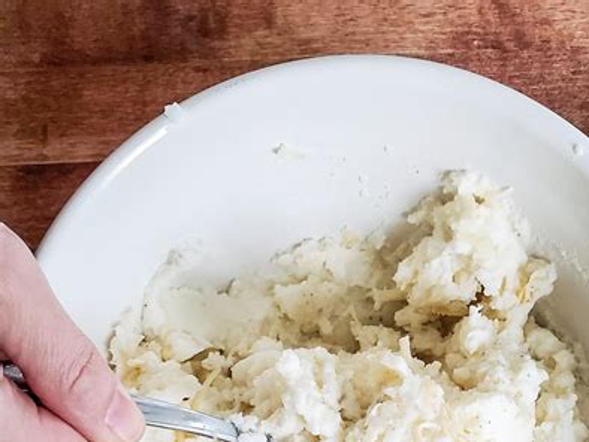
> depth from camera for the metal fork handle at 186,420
about 599 mm
